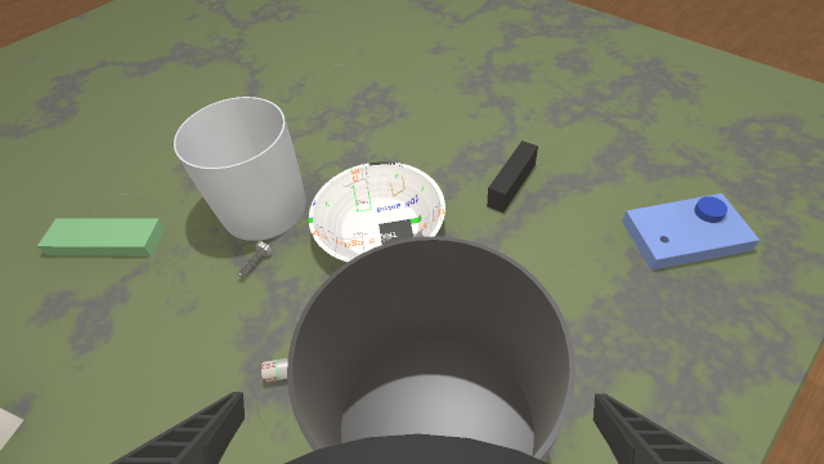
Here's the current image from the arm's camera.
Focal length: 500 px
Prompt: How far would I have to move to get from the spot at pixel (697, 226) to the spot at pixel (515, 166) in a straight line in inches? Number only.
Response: 6.1

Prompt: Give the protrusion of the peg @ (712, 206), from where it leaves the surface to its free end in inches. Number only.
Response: 0.3

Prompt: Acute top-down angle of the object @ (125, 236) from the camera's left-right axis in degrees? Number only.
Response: 4

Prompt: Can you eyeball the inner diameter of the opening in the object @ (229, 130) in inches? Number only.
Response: 3.4

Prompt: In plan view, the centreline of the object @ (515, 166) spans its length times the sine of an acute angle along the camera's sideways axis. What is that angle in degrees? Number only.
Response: 37

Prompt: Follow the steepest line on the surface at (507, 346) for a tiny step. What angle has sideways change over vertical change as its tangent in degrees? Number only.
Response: 3

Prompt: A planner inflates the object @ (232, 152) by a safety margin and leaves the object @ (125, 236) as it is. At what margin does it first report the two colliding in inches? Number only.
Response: 2.0

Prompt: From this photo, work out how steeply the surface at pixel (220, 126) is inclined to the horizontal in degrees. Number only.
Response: 88

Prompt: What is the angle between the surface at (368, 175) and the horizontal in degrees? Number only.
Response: 50

